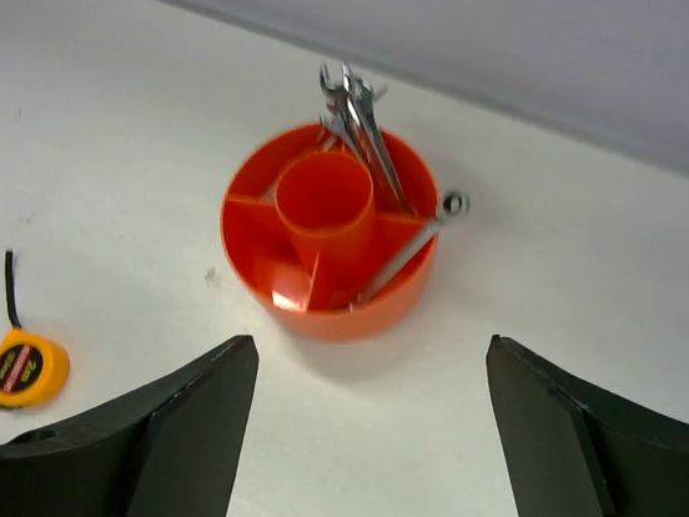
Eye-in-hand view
the way the yellow-black tape measure at (21, 367) has to move sideways to be horizontally centred in the shot: right.
Horizontal move in the image needed to bring the round orange tub at (348, 316) to the yellow-black tape measure at (21, 367): left.
